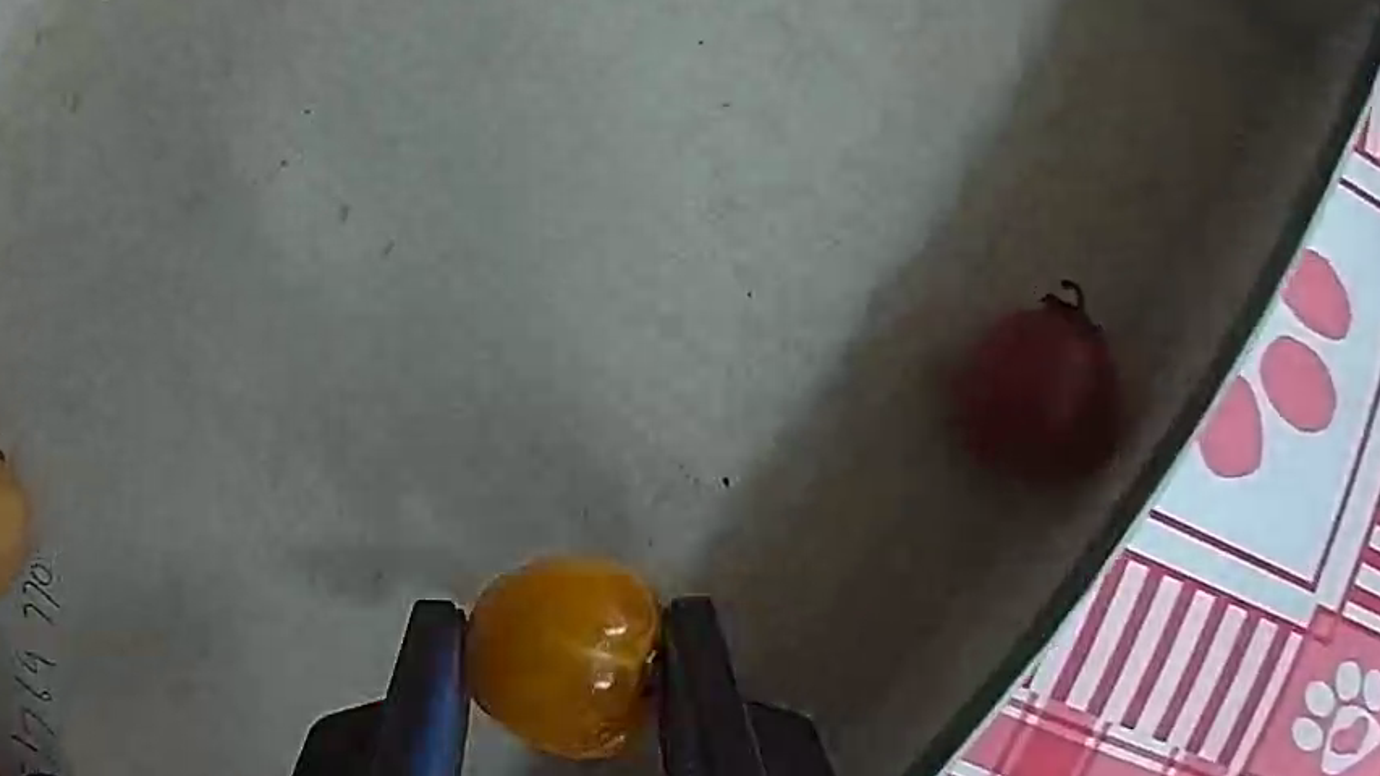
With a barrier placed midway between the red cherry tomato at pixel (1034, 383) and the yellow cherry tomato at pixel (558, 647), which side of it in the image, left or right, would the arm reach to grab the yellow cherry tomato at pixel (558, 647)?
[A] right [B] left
[B]
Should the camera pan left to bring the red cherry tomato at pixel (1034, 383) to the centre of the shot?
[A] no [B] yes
[A]
